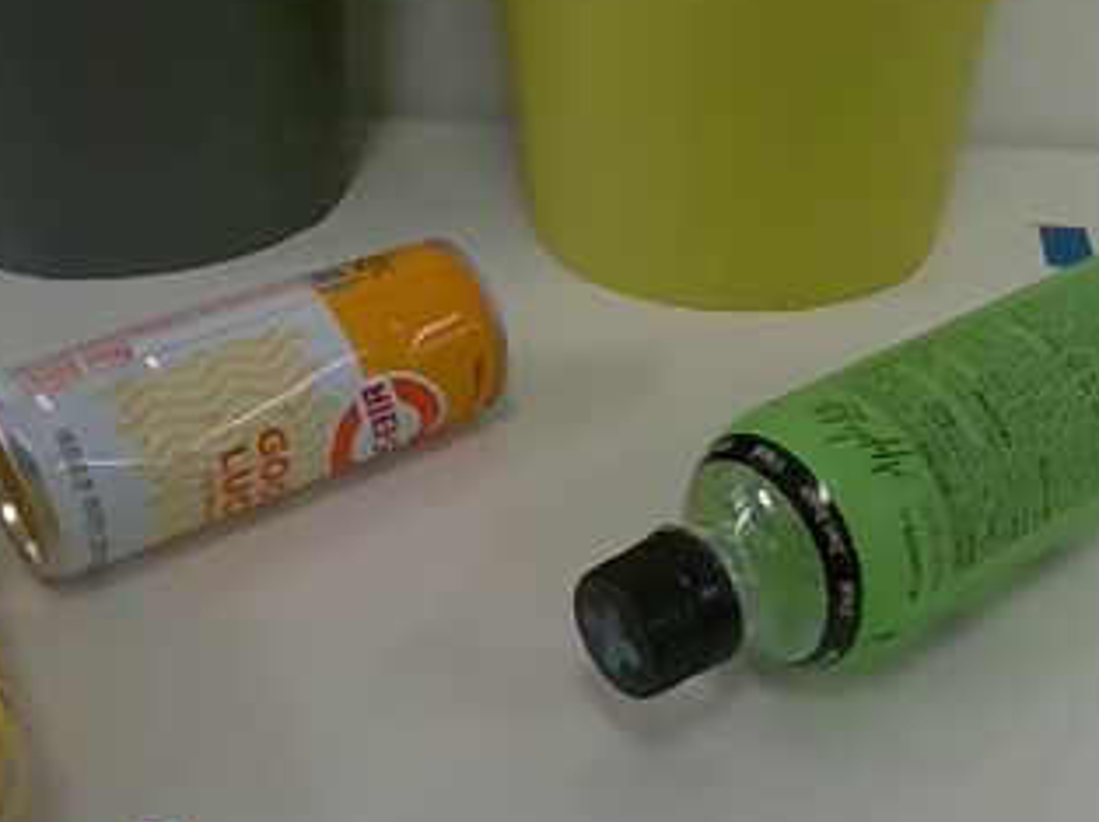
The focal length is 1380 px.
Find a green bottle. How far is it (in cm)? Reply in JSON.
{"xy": [869, 508], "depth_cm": 29.0}
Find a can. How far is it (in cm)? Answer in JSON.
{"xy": [204, 417], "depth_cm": 33.9}
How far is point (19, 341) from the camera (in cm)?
44.8
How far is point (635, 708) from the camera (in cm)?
31.5
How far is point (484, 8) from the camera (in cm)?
59.4
